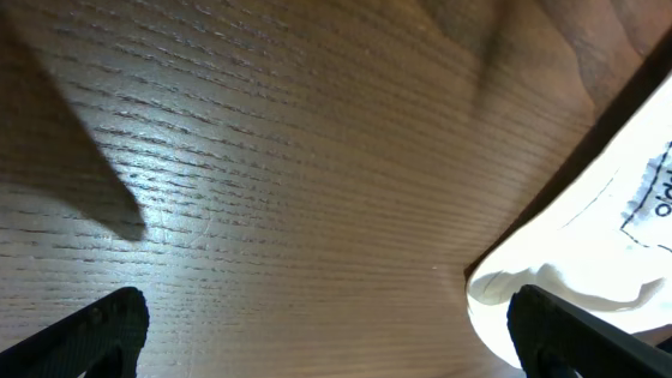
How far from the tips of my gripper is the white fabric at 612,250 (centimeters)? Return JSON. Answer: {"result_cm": 15}
